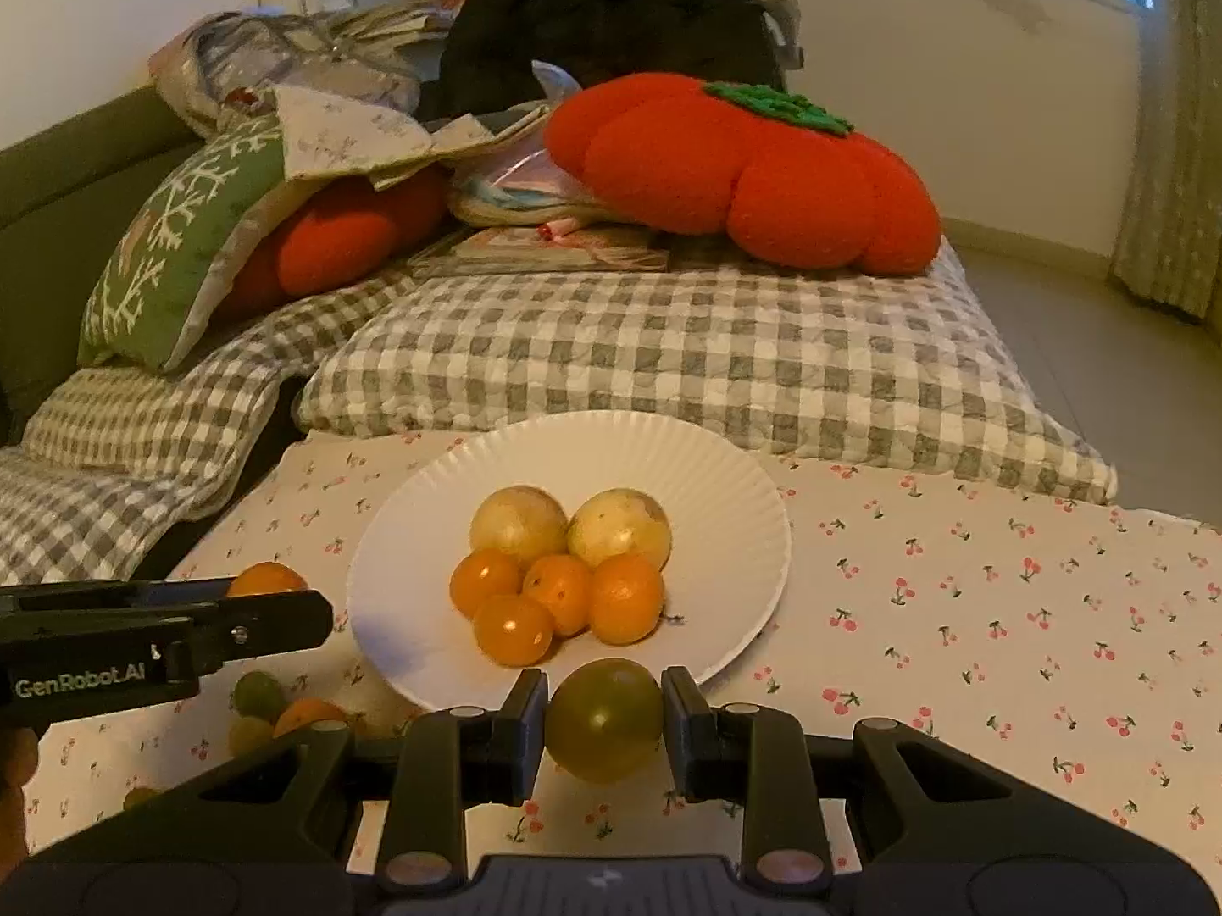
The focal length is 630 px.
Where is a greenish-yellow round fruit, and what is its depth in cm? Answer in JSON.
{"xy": [604, 718], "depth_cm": 12.9}
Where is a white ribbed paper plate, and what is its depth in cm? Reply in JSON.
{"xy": [719, 471], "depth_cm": 32.7}
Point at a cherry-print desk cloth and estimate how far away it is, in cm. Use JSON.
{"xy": [1032, 641], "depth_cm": 26.8}
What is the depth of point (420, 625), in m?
0.288
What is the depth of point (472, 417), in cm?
44.3
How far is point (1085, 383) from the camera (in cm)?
111.8
